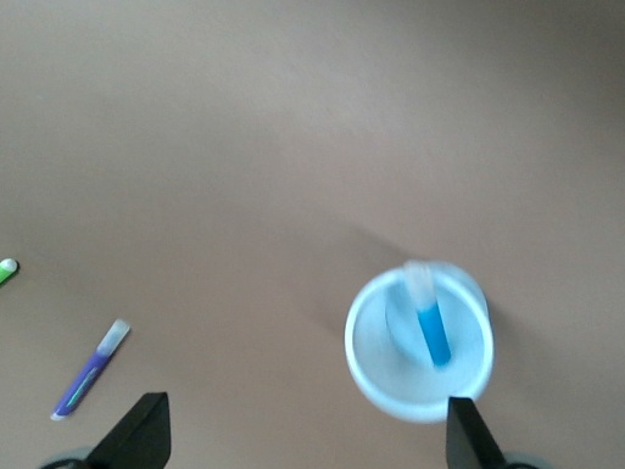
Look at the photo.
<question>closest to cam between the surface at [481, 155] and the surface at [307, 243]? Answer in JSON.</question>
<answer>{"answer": "surface at [481, 155]"}</answer>
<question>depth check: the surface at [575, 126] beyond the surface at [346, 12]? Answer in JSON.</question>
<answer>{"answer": false}</answer>
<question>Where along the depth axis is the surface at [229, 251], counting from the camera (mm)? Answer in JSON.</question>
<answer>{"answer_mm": 433}</answer>
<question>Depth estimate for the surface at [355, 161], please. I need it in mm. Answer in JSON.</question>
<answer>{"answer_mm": 388}</answer>
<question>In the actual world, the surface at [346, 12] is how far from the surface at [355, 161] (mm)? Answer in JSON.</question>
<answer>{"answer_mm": 123}</answer>
